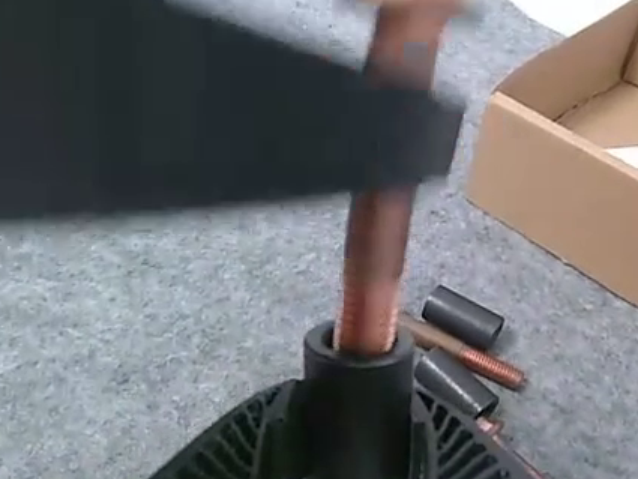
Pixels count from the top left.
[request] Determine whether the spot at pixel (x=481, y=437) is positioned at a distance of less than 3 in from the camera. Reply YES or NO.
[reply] NO
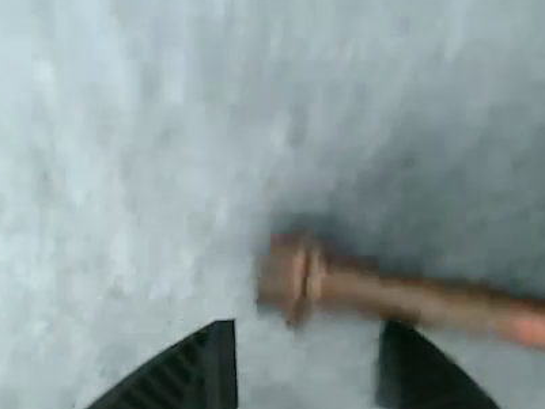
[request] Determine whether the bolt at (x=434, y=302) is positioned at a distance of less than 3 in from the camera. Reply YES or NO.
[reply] NO
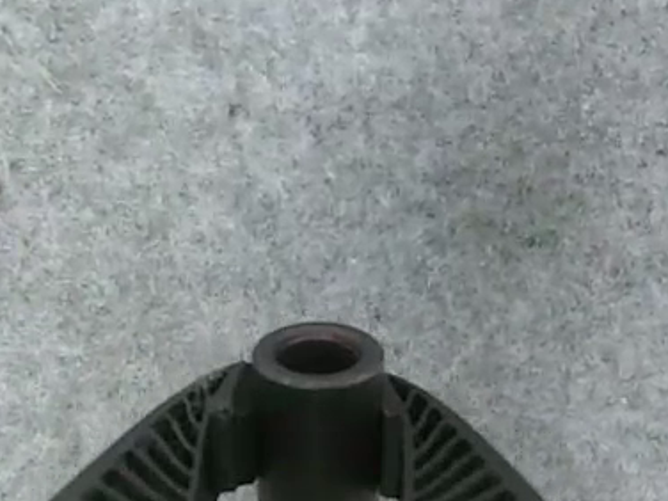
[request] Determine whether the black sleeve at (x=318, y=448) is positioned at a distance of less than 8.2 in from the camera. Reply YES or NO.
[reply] YES
